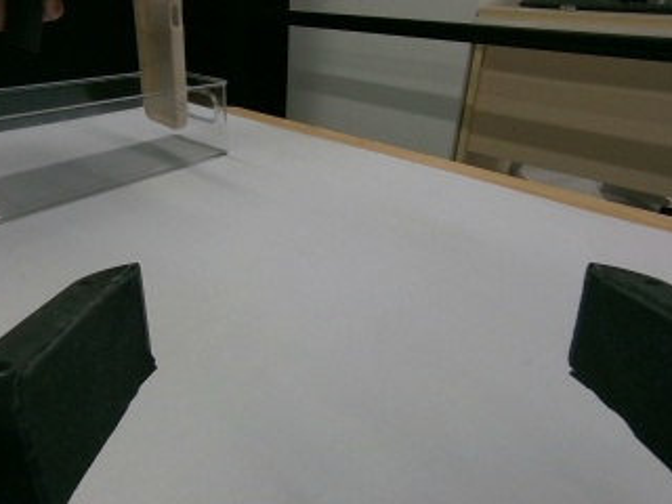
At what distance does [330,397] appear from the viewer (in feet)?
0.658

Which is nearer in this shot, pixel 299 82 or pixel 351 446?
pixel 351 446

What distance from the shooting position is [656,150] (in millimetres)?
1228

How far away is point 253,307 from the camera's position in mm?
254

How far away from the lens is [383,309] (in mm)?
257

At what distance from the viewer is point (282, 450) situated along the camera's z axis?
6.95 inches

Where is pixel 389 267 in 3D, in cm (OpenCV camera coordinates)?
(3.4, 1.0, 29.8)

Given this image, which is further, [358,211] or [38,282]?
[358,211]

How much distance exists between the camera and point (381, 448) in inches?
7.07

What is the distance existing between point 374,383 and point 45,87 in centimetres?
39.1

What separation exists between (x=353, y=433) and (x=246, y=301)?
0.343 feet

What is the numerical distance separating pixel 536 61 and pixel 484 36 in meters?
0.331

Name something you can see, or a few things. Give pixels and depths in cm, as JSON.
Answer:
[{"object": "bin", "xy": [72, 158], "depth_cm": 35.5}, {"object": "case", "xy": [160, 57], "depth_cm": 38.8}]

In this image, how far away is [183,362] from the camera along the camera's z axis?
0.214m

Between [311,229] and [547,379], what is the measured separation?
184 millimetres

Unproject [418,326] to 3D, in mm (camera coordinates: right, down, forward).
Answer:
(44, 40, 247)

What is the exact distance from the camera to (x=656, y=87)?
1170mm

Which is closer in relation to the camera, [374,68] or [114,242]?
[114,242]
